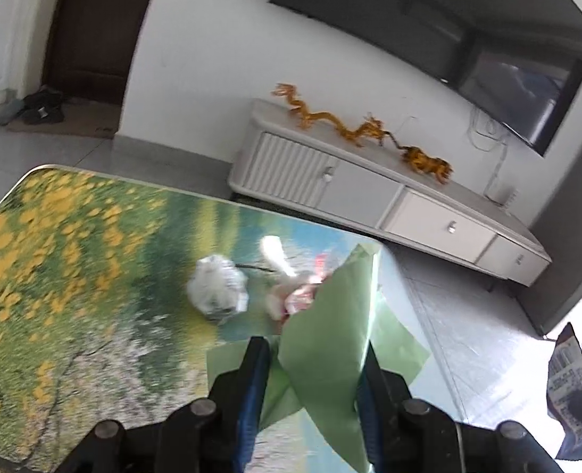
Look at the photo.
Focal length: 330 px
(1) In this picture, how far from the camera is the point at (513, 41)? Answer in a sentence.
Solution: Relative to the camera, the point at (513, 41) sits at a depth of 1032 millimeters.
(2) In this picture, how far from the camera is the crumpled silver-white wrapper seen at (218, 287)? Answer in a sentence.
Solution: Relative to the camera, the crumpled silver-white wrapper seen at (218, 287) sits at a depth of 265 millimeters.
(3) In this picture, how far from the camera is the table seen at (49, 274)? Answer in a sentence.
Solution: Relative to the camera, the table seen at (49, 274) sits at a depth of 259 millimeters.
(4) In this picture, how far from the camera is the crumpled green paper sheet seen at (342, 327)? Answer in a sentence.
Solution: Relative to the camera, the crumpled green paper sheet seen at (342, 327) sits at a depth of 96 millimeters.
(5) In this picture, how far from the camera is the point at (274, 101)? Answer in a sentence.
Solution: Relative to the camera, the point at (274, 101) sits at a depth of 1287 millimeters.
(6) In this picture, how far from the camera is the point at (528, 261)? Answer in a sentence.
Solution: Relative to the camera, the point at (528, 261) sits at a depth of 1489 millimeters.
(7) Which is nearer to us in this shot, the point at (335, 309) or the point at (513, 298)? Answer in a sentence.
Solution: Between the point at (335, 309) and the point at (513, 298), the one more in the foreground is the point at (335, 309).
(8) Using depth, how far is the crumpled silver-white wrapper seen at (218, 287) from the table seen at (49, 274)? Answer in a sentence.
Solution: In the real scene, the crumpled silver-white wrapper seen at (218, 287) and the table seen at (49, 274) are separated by 182 millimeters, point to point.
